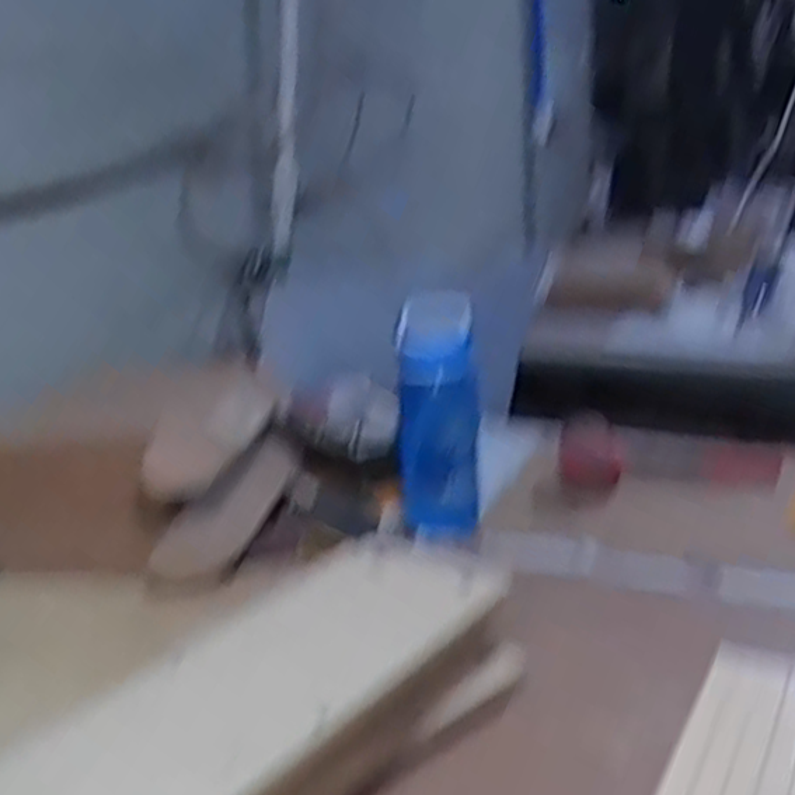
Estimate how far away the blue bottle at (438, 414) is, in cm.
132.0
